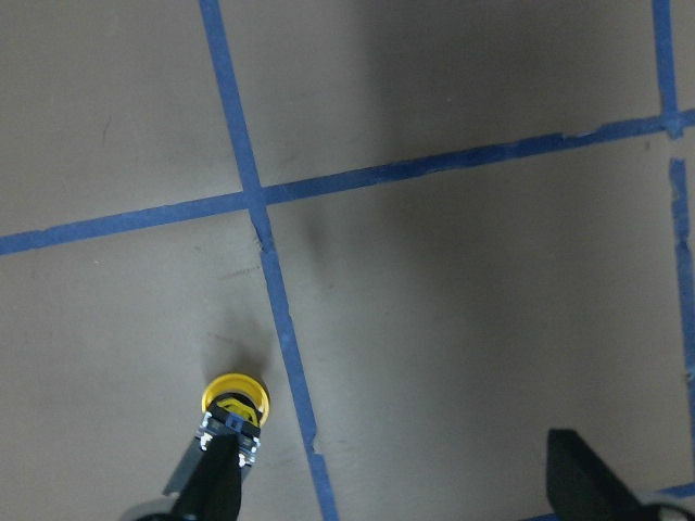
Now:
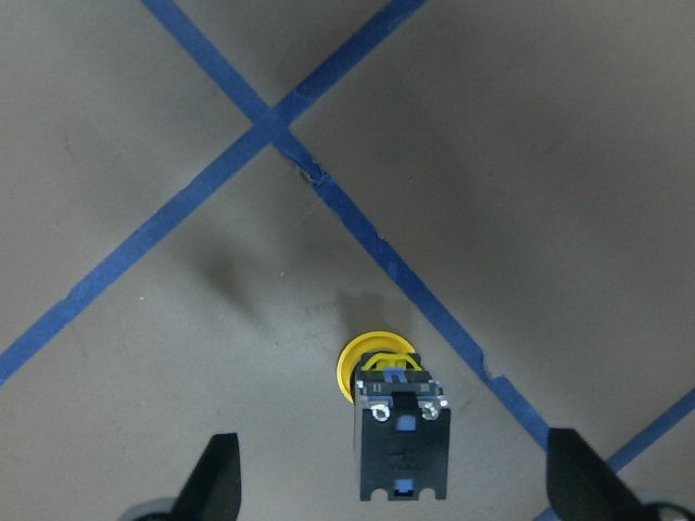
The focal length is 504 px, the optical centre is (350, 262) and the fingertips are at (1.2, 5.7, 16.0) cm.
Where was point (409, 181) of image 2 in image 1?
[329, 289]
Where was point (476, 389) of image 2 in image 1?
[298, 454]
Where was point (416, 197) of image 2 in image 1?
[328, 301]
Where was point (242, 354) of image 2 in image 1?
[146, 340]
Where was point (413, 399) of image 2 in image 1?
[234, 447]
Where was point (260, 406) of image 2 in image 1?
[138, 381]
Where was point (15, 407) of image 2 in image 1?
out of view
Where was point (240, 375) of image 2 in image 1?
[136, 352]
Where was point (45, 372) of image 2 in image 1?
out of view
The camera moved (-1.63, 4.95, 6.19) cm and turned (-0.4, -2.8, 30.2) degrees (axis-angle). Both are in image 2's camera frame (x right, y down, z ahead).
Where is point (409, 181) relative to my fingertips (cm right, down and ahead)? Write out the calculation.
Match in image 1: (329, 289)
Lens distortion: small
With the camera's turn undone = (329, 289) rotated by (0.4, 2.8, -30.2) degrees = (368, 286)
Shift in y = 286 - 181 = 105 px
Pixels from centre = 286 - 262 = 24 px
Depth = (focal length * move down - pixels from centre * move ahead) / shift = (504 * 4.95 - 24 * 6.19) / 105 = (2494.8 - 148.56) / 105 = 2346.24 / 105 = 22.3 cm
Right of the camera = (x - centre x) * depth / focal length = (409 - 350) * 22.3 / 504 = 2.6 cm
Down from the camera = (y - centre y) * depth / focal length = (181 - 262) * 22.3 / 504 = -3.6 cm
Offset = (right, down, depth) - fingertips = (2.6, -3.6, 22.3) - (1.2, 5.7, 16.0) = (1.4, -9.3, 6.3) cm
Is that point where the fingertips would close? no
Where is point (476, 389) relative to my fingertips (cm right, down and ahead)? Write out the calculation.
Match in image 1: (298, 454)
Lens distortion: small
With the camera's turn undone = (298, 454) rotated by (0.4, 2.8, -30.2) degrees = (424, 444)
Shift in y = 444 - 389 = 55 px
Pixels from centre = 444 - 262 = 182 px
Depth = (focal length * move down - pixels from centre * move ahead) / shift = (504 * 4.95 - 182 * 6.19) / 55 = (2494.8 - 1126.58) / 55 = 1368.22 / 55 = 24.9 cm
Right of the camera = (x - centre x) * depth / focal length = (476 - 350) * 24.9 / 504 = 6.2 cm
Down from the camera = (y - centre y) * depth / focal length = (389 - 262) * 24.9 / 504 = 6.3 cm
Offset = (right, down, depth) - fingertips = (6.2, 6.3, 24.9) - (1.2, 5.7, 16.0) = (5.0, 0.6, 8.9) cm
Is that point where the fingertips would close? no
